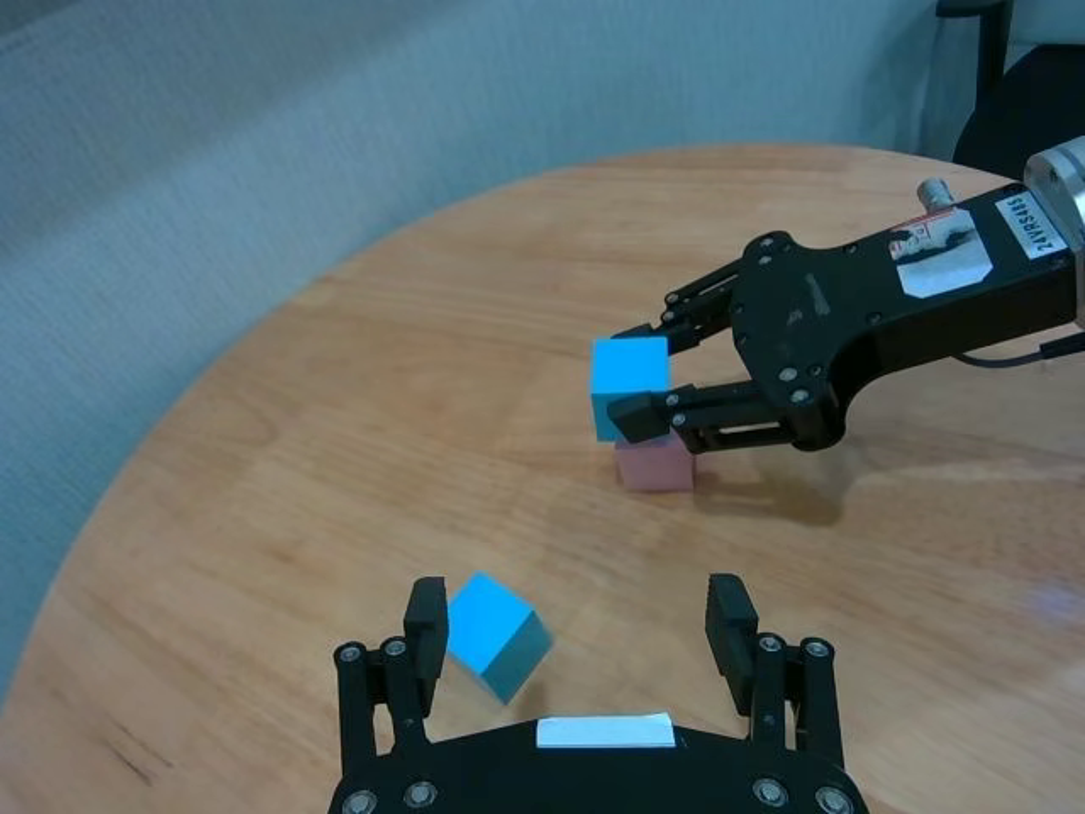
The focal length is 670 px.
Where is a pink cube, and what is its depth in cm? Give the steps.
Position in the image: (653, 463)
Edge pixels: (616, 462), (694, 462)
Apparent span = 694 - 616 = 78 px
True span ≈ 3.2 cm
Depth = focal length × true span / apparent span = 670 × 3.2 / 78 = 27.5 cm
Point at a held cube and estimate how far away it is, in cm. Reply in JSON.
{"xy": [631, 372], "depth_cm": 25.6}
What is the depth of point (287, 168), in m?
0.467
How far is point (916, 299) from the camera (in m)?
0.205
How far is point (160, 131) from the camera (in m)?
0.406
